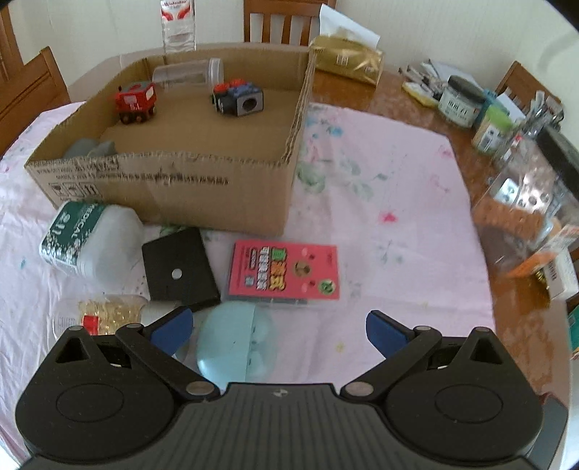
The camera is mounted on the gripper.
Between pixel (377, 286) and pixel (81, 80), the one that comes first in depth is pixel (377, 286).
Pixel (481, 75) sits 84.1 centimeters from the camera.
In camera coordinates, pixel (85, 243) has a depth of 15.7 centimeters.
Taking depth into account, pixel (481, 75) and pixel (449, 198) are 128.5 centimeters apart.
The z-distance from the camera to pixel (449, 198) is 25.3 centimeters.
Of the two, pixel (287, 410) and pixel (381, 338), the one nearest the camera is pixel (287, 410).
